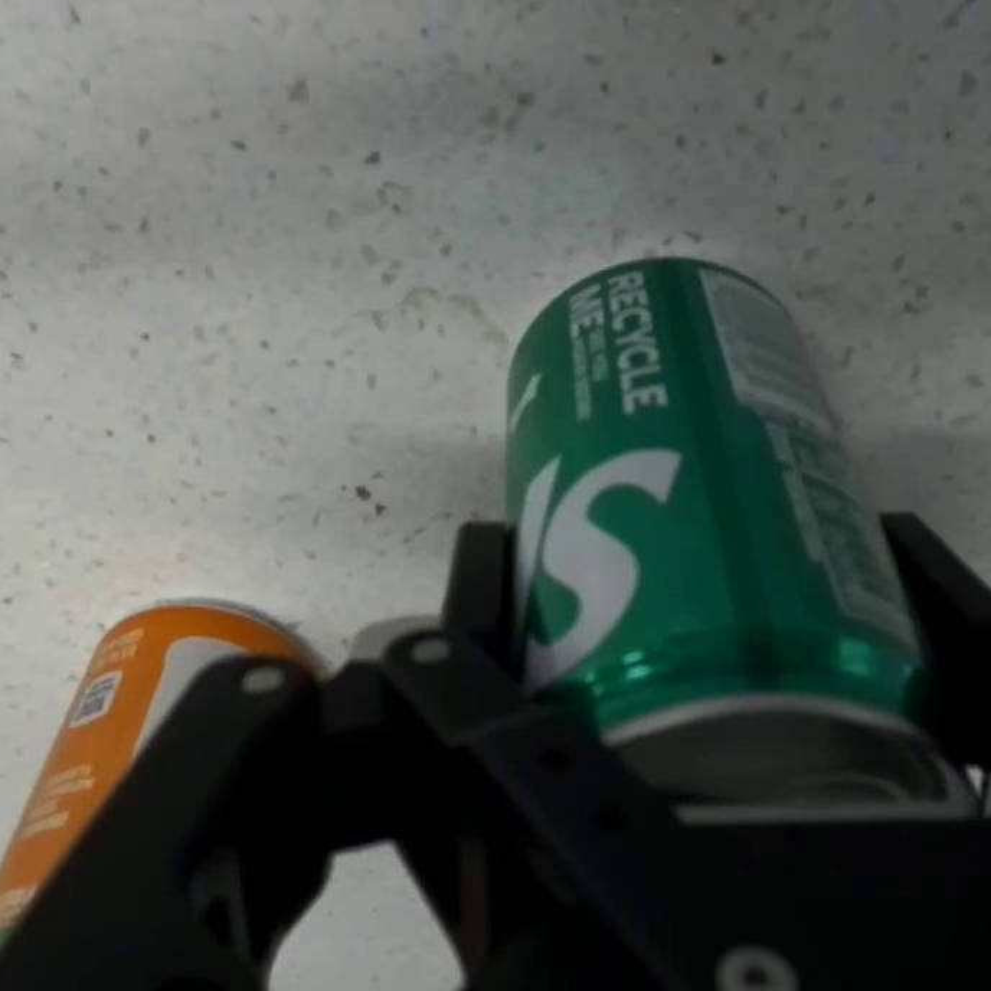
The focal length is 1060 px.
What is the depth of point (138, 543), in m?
0.23
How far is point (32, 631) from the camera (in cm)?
25.2
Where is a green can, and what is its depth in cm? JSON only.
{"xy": [710, 604], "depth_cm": 12.0}
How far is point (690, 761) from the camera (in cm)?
11.5
